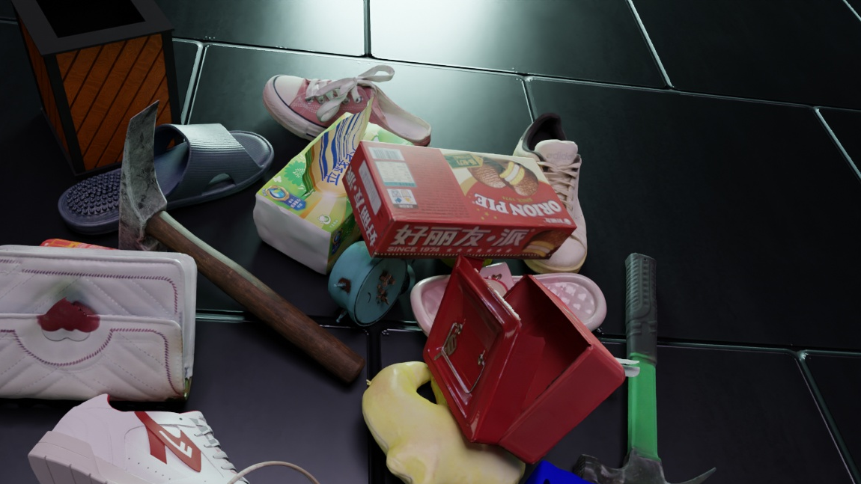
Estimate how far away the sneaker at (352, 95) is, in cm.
91.4
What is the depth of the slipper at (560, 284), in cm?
75.3
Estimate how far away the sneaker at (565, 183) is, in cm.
85.4
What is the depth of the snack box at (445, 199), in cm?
73.7
